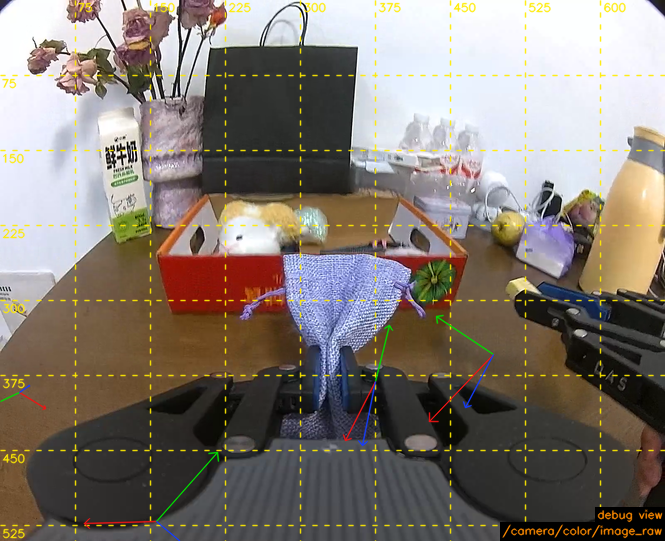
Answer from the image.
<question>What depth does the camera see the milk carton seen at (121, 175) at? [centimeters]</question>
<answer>41.4</answer>
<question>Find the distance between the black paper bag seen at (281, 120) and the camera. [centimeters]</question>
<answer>45.7</answer>
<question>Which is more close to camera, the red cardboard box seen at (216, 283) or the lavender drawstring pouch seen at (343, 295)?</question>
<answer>lavender drawstring pouch</answer>
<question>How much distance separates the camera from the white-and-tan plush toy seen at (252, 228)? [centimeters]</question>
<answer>30.6</answer>
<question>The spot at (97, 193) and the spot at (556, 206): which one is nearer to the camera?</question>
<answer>spot at (97, 193)</answer>
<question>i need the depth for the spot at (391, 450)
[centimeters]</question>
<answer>5.8</answer>
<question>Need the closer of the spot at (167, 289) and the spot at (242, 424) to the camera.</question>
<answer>spot at (242, 424)</answer>
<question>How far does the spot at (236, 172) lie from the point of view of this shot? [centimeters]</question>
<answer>48.7</answer>
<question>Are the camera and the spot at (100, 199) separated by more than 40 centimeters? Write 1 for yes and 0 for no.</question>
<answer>1</answer>
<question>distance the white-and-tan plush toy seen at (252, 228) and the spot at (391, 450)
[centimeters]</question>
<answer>27.8</answer>
